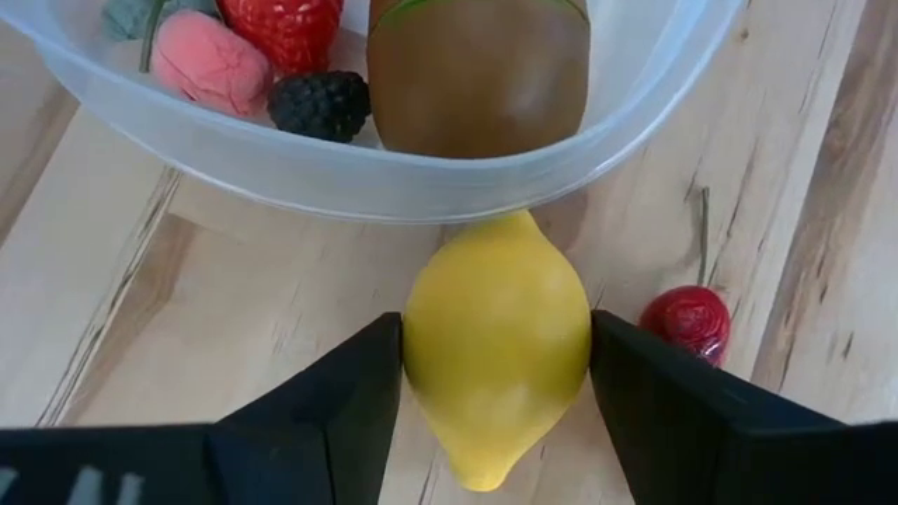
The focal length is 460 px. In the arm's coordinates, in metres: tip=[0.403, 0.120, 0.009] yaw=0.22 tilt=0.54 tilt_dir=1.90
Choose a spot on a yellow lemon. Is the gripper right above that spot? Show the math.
Yellow lemon: pixel (497, 310)
Going straight down, the gripper lands at: (501, 333)
Error right in the picture ≈ -0.002 m
Error up in the picture ≈ 0.004 m
Picture right, in the arm's axes = (cos(yaw), sin(yaw)) = (cos(0.22), sin(0.22)) = (0.976, 0.218)
Picture up, in the arm's axes = (-sin(yaw), cos(yaw)) = (-0.218, 0.976)
Move = error right · picture right + error up · picture up = -0.002 · (0.976, 0.218) + 0.004 · (-0.218, 0.976) = (-0.003, 0.003) m
Goal = tip + move = (0.403, 0.120) + (-0.003, 0.003) = (0.400, 0.123) m
Distance to move = √((-0.003)² + 0.003²) = 0.004 m
Lined up (within 0.02 m)? 0.004 < 0.02, so yes
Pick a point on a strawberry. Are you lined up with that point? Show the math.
Strawberry: pixel (288, 27)
Going straight down, the gripper lands at: (501, 333)
Error right in the picture ≈ -0.053 m
Error up in the picture ≈ 0.074 m
Picture right, in the arm's axes = (cos(yaw), sin(yaw)) = (cos(0.22), sin(0.22)) = (0.976, 0.218)
Picture up, in the arm's axes = (-sin(yaw), cos(yaw)) = (-0.218, 0.976)
Move = error right · picture right + error up · picture up = -0.053 · (0.976, 0.218) + 0.074 · (-0.218, 0.976) = (-0.068, 0.061) m
Goal = tip + move = (0.403, 0.120) + (-0.068, 0.061) = (0.335, 0.181) m
Distance to move = √((-0.068)² + 0.061²) = 0.091 m
Lined up (within 0.02 m)? 0.091 ≥ 0.02, so no
